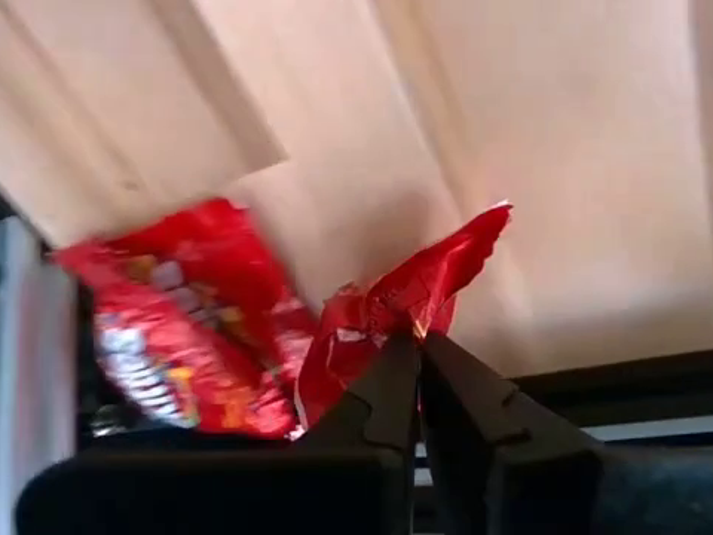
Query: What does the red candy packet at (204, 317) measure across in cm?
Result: 6.4
